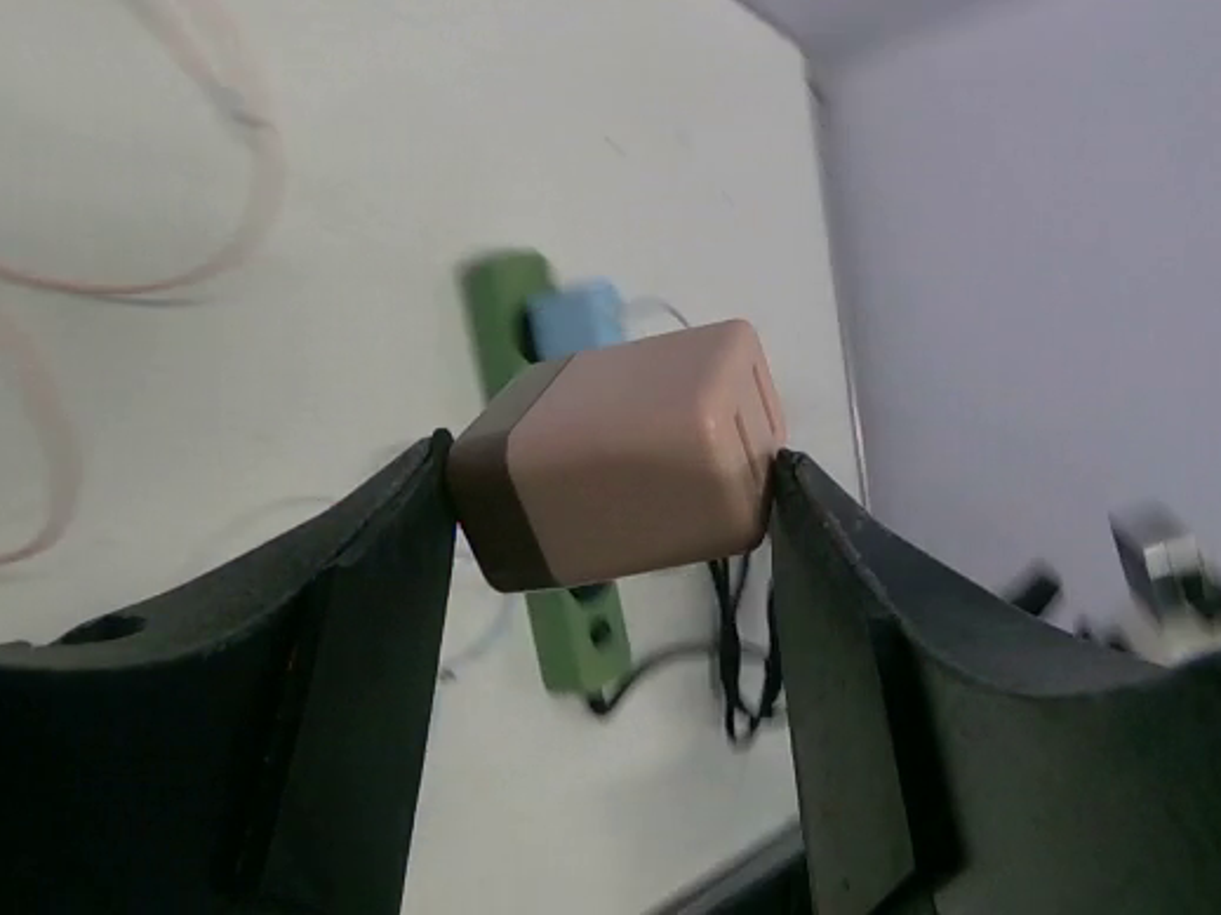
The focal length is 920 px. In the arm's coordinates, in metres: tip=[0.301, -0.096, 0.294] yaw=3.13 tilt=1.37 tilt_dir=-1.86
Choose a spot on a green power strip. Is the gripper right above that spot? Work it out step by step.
Green power strip: at (582, 650)
Going straight down, the gripper lands at: (618, 465)
Gap right in the image ≈ 0.281 m (measured in the arm's xy plane; from this camera angle, the point appears left of the landing spot)
Gap up in the image ≈ -0.014 m
Image right, in the arm's axes = (cos(yaw), sin(yaw)) = (cos(3.13), sin(3.13)) = (-1.000, 0.012)
Image up, in the arm's axes = (-sin(yaw), cos(yaw)) = (-0.012, -1.000)
Move = gap right × image right + gap up × image up = 0.281 × (-1.000, 0.012) + (-0.014) × (-0.012, -1.000) = (-0.281, 0.017) m
New position = tip + move = (0.301, -0.096) + (-0.281, 0.017) = (0.020, -0.079) m
Length of the move = √((-0.281)² + 0.017²) = 0.282 m
Lined up (within 0.02 m)? 0.282 ≥ 0.02, so no
